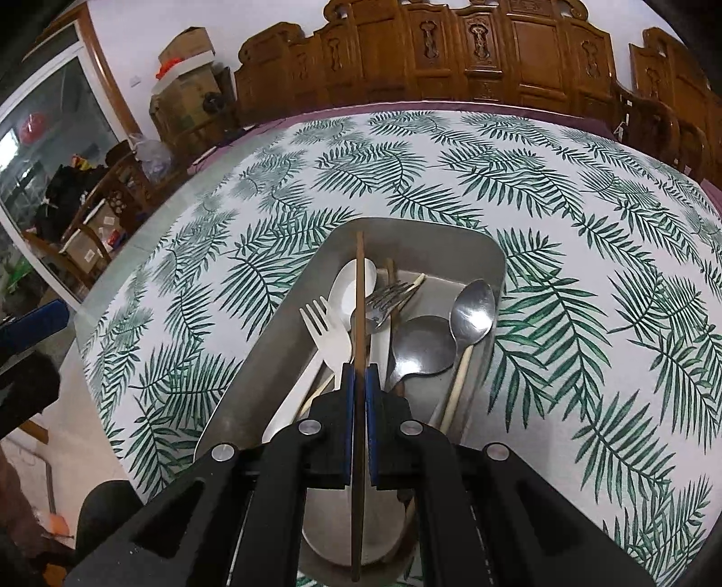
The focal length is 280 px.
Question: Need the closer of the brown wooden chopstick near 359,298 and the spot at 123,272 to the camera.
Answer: The brown wooden chopstick near 359,298

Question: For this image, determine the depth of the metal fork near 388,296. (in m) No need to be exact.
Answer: 0.20 meters

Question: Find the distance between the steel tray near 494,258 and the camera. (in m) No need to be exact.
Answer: 0.16 meters

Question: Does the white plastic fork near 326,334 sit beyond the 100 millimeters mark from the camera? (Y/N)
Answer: Y

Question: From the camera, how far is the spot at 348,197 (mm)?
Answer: 329 millimeters

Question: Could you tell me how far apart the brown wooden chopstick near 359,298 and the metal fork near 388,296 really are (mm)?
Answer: 49 millimeters

